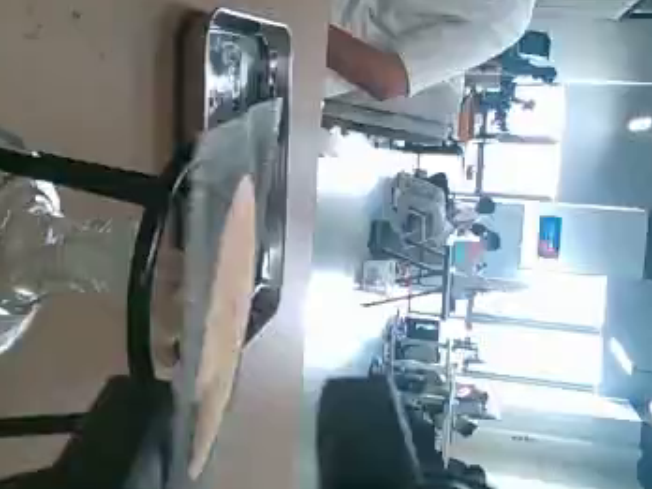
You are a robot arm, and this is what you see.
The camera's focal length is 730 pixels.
Roughly how much farther back than the point at column 30, row 87 is the point at column 323, row 278? Use cm.
Answer:
442
Which one is closer up, the point at column 25, row 261 or the point at column 439, row 310?
Answer:
point at column 25, row 261
Please tell me the depth of the point at column 602, row 302 as seen from the camera. Use cm.
Answer:
592
I'd like to know the distance between the point at column 25, row 261 and the point at column 439, row 310. Use cm.
Answer:
609
So how far is the point at column 602, row 302 from the point at column 30, row 87? Use cm.
Answer:
609
